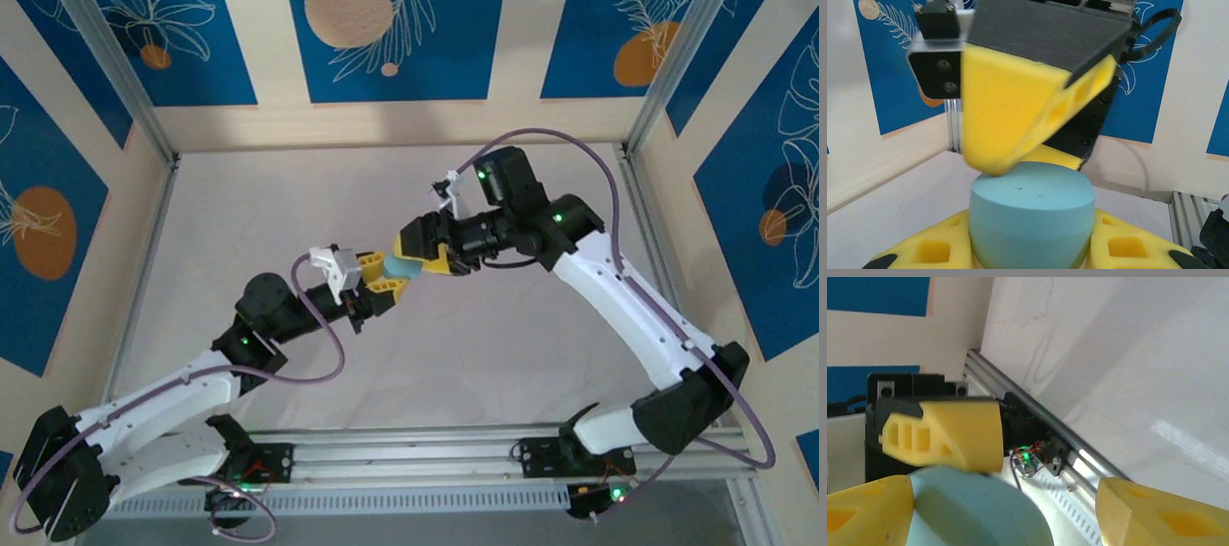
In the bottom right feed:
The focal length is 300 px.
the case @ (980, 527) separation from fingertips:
1.5 cm
